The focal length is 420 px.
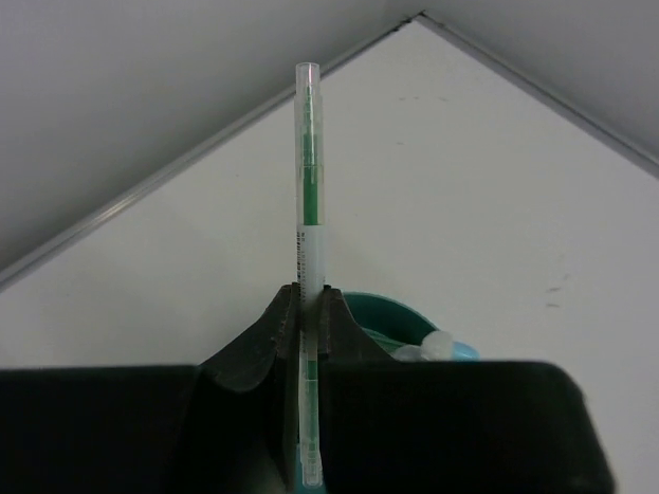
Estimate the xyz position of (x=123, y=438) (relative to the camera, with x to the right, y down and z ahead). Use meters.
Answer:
(-0.016, 0.014, 0.031)

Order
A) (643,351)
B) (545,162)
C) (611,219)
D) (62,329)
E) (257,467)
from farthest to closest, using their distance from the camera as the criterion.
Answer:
1. (545,162)
2. (611,219)
3. (643,351)
4. (62,329)
5. (257,467)

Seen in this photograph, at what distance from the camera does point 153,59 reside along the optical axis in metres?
0.428

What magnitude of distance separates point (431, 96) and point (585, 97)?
8.00 inches

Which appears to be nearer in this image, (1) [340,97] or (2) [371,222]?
(2) [371,222]

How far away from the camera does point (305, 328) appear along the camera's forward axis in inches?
5.07

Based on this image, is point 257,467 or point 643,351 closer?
point 257,467

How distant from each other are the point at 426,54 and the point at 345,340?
0.549 meters

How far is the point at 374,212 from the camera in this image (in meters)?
0.425

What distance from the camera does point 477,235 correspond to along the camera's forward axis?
1.384 feet

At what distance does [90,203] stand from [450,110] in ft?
1.465

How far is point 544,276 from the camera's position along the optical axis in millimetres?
406

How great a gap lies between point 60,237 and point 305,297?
0.382 metres

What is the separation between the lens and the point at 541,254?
1.372 ft

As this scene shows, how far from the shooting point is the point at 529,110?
1.702 ft

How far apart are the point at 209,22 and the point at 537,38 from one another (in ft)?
1.324

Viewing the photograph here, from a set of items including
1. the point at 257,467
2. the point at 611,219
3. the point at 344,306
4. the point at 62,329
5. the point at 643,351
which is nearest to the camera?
the point at 257,467

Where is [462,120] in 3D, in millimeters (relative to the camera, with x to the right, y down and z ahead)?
(161, -153, 498)

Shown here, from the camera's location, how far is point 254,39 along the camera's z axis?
0.505 m

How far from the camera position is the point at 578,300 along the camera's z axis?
15.63 inches

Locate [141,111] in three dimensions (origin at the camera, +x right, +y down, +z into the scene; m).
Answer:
(-0.209, -0.150, 0.458)

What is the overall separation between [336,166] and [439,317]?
0.191m

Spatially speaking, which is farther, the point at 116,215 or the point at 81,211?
the point at 81,211
